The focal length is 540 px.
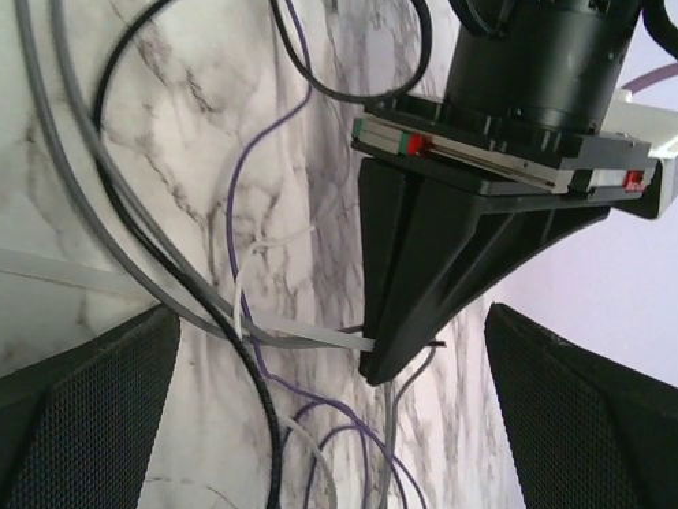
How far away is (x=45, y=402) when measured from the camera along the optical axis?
8.3 centimetres

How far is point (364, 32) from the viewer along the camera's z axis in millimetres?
282

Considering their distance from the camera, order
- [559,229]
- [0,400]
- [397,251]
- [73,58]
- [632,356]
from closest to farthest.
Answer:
[0,400] → [73,58] → [397,251] → [559,229] → [632,356]

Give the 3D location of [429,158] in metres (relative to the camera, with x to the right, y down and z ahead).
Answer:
(0.029, -0.031, 0.173)

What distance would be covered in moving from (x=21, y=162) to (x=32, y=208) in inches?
0.41

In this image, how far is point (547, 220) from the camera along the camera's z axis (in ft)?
0.669

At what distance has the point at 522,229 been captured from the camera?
0.206 metres

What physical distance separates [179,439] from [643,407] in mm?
125

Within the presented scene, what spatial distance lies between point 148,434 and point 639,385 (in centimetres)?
10.4

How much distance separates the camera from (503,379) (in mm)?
134

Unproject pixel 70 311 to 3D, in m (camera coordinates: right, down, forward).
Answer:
(-0.064, 0.013, 0.127)

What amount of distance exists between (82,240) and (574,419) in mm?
115

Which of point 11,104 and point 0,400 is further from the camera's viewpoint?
point 11,104

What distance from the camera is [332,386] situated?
9.51 inches

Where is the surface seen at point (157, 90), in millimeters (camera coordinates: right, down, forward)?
(-52, -47, 153)

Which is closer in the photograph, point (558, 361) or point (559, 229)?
point (558, 361)

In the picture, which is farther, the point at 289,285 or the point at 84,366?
the point at 289,285

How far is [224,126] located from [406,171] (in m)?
0.063

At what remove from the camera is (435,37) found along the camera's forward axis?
39.0cm

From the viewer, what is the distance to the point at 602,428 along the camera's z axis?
8.4 centimetres

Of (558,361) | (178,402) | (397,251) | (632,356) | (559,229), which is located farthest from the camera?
(632,356)

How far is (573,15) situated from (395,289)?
0.102m

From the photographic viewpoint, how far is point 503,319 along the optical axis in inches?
5.34
